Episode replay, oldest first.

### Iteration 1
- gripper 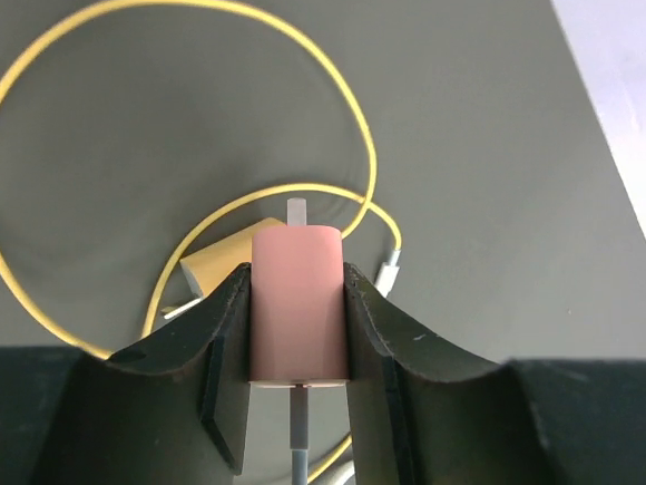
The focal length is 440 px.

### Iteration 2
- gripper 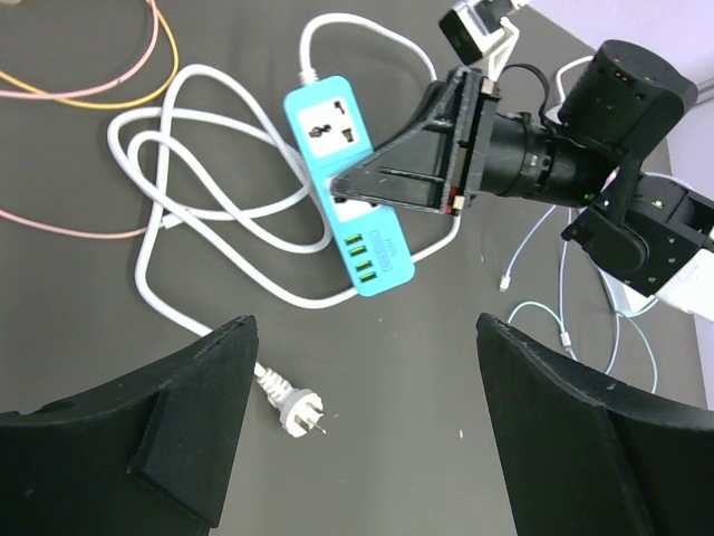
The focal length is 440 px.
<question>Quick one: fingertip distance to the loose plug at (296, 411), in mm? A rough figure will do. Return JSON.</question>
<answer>{"value_mm": 189}</answer>
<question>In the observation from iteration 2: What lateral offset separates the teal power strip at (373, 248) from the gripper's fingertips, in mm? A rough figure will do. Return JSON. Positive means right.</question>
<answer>{"right_mm": 5}</answer>
